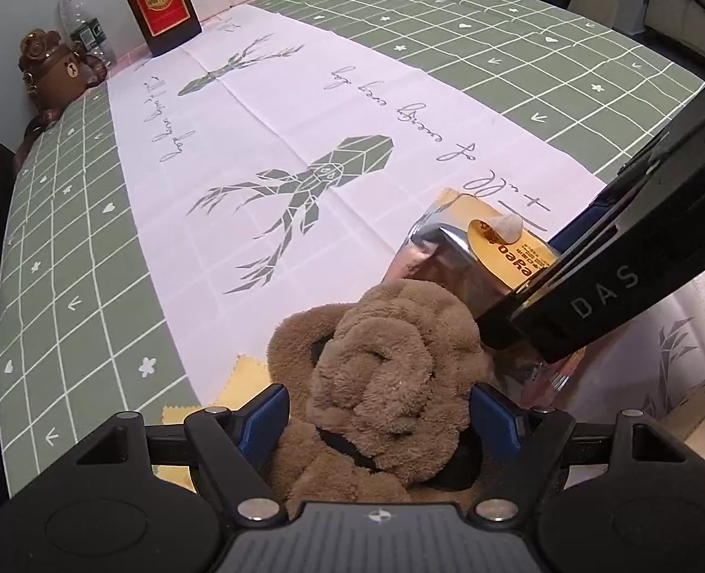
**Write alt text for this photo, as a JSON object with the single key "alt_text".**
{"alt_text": "A black gripper with blue pads around a fluffy brown plush item, on a table with a green checked cloth and a white runner printed with deer heads."}

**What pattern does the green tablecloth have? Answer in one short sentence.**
It has a white grid with small white shapes such as flowers, hearts and arrows.

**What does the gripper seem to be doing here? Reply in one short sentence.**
It seems to be picking up or placing a fluffy brown plush item on a table.

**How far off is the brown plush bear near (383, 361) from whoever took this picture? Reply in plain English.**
Estimated at 14.8 cm.

